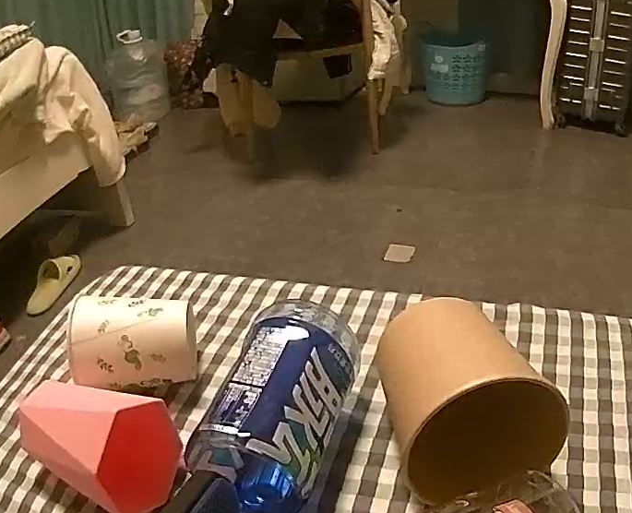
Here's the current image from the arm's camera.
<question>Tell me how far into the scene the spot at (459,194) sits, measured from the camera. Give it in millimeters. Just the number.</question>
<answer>1684</answer>
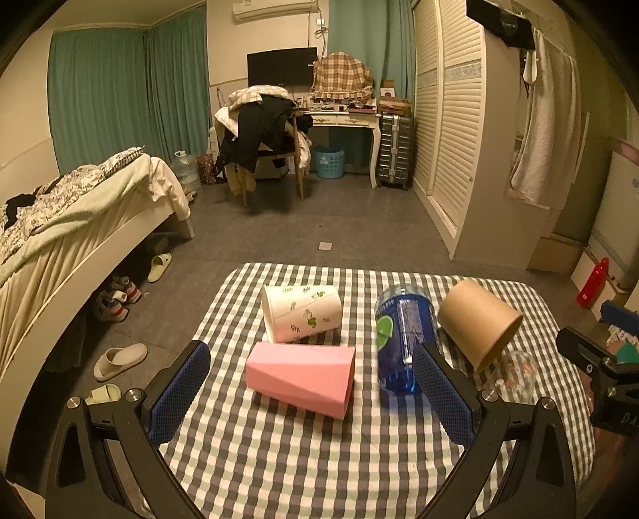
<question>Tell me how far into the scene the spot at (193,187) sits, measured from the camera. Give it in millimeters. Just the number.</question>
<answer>2247</answer>
